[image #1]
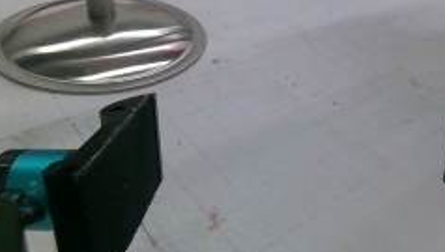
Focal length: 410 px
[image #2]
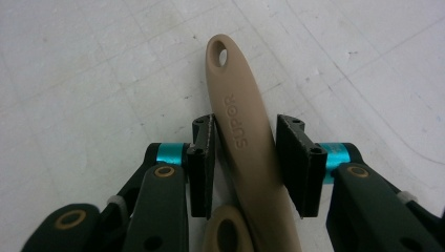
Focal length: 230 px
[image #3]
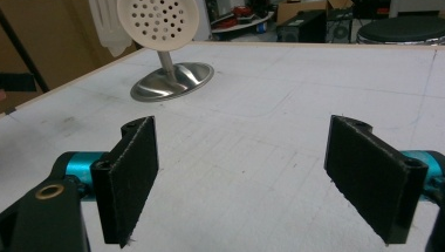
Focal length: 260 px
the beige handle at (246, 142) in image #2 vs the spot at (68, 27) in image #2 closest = the beige handle at (246, 142) in image #2
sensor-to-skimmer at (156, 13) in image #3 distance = 12.9 in
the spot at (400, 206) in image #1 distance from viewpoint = 7.7 in
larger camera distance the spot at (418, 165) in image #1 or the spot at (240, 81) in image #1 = the spot at (240, 81) in image #1
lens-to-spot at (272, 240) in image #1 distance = 7.0 in
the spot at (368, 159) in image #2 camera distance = 4.3 in
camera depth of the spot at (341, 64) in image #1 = 11.8 in
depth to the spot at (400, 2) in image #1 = 16.3 in
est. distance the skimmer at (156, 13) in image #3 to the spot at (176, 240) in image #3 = 10.9 in
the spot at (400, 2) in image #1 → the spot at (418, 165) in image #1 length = 10.4 in
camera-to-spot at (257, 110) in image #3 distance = 12.0 in
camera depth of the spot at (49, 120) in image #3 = 16.0 in
